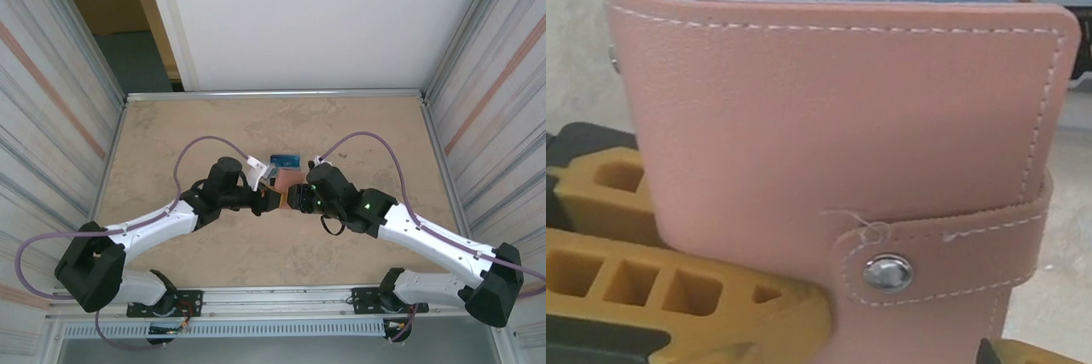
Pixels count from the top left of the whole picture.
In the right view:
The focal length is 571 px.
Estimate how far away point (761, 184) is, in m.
0.105
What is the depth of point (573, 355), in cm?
9.8
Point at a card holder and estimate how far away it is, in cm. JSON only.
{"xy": [832, 123], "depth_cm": 9.6}
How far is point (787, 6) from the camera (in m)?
0.086
